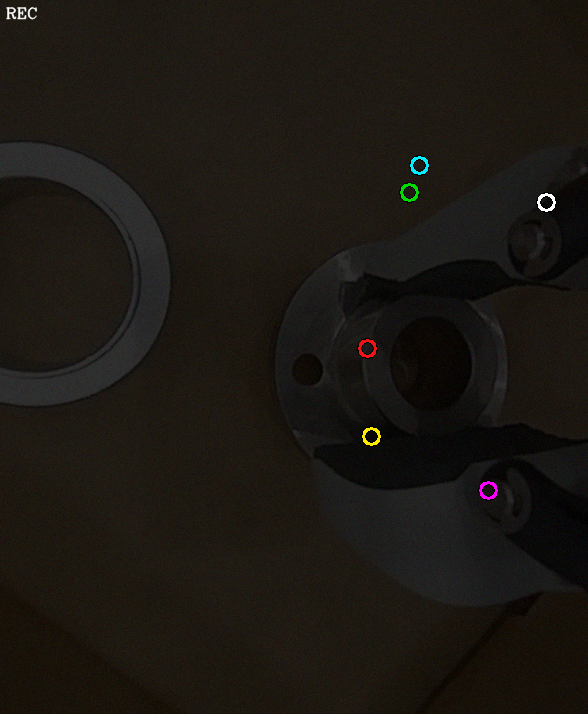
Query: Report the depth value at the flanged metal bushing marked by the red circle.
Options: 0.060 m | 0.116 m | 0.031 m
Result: 0.116 m
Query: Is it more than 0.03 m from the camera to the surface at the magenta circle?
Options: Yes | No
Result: Yes
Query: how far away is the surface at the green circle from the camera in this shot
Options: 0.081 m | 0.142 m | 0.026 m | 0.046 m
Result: 0.142 m
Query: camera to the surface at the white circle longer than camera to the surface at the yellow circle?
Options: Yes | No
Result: No
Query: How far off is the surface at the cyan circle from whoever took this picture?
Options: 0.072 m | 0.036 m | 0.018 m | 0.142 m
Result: 0.142 m
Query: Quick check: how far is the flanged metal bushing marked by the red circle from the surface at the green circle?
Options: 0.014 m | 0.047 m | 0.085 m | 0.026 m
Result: 0.047 m
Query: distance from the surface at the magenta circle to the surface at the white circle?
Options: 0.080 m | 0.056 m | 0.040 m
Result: 0.040 m
